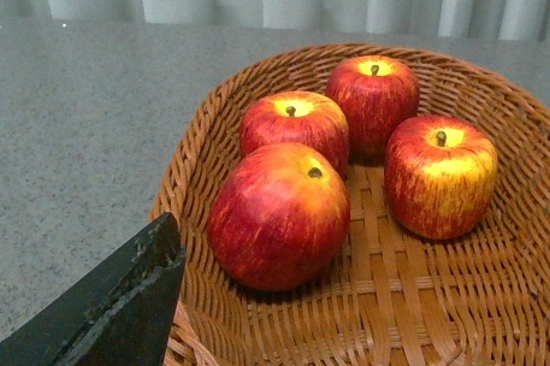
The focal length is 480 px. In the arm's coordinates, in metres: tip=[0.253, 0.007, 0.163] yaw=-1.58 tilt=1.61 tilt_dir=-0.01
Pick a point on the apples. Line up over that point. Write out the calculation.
Apples: pixel (281, 213)
Spot straight below the gripper: below the image
Error right in the image ≈ -0.029 m
Error up in the image ≈ 0.096 m
Image right, in the arm's axes = (cos(yaw), sin(yaw)) = (cos(-1.58), sin(-1.58)) = (-0.009, -1.000)
Image up, in the arm's axes = (-sin(yaw), cos(yaw)) = (1.000, -0.009)
Move = error right × image right + error up × image up = -0.029 × (-0.009, -1.000) + 0.096 × (1.000, -0.009) = (0.096, 0.028) m
New position = tip + move = (0.253, 0.007) + (0.096, 0.028) = (0.349, 0.035) m
Length of the move = √(0.096² + 0.028²) = 0.100 m
Already lined up (within 0.02 m)? 0.100 ≥ 0.02, so no
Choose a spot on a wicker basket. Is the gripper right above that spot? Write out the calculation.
Wicker basket: pixel (522, 183)
Spot straight below the gripper: below the image
Error right in the image ≈ 0.123 m
Error up in the image ≈ 0.180 m
Image right, in the arm's axes = (cos(yaw), sin(yaw)) = (cos(-1.58), sin(-1.58)) = (-0.009, -1.000)
Image up, in the arm's axes = (-sin(yaw), cos(yaw)) = (1.000, -0.009)
Move = error right × image right + error up × image up = 0.123 × (-0.009, -1.000) + 0.180 × (1.000, -0.009) = (0.179, -0.125) m
New position = tip + move = (0.253, 0.007) + (0.179, -0.125) = (0.432, -0.118) m
Length of the move = √(0.179² + (-0.125)²) = 0.218 m
Lined up (within 0.02 m)? 0.218 ≥ 0.02, so no
